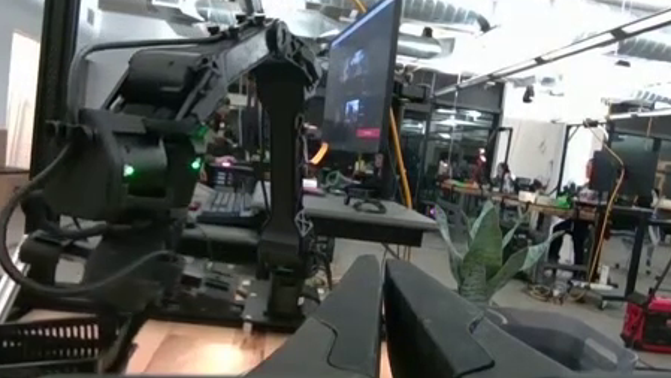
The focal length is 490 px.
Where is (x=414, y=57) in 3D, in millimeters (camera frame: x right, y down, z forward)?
(806, -1339, 4919)

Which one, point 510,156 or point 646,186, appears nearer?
point 646,186

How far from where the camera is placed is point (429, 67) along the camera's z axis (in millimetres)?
4925

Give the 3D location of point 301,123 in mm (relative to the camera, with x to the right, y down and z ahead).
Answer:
(-47, -91, 670)

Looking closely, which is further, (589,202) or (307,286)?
(589,202)

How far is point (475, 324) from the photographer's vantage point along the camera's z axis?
0.071m

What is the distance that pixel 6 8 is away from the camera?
4761 mm

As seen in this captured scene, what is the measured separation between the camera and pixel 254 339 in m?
0.714

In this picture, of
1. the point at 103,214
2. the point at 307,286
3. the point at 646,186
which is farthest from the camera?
the point at 646,186

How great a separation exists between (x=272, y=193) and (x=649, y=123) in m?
5.058

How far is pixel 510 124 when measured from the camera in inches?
190.69

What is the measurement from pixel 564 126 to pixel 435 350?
17.094 ft

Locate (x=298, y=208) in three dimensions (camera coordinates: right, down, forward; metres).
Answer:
(-0.055, 0.029, 0.716)

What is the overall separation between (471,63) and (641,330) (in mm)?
2843

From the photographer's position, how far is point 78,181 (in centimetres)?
34.3

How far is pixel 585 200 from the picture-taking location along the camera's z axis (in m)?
4.087

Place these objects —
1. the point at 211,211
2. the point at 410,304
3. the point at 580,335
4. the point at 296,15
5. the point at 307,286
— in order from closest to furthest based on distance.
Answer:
1. the point at 410,304
2. the point at 580,335
3. the point at 307,286
4. the point at 211,211
5. the point at 296,15

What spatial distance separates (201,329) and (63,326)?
0.245 metres

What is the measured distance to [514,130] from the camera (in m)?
4.808

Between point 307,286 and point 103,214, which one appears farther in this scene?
point 307,286

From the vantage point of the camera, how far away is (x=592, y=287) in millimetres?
3953

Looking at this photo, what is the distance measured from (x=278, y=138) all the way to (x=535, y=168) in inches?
180.82

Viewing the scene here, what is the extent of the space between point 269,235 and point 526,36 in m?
4.675
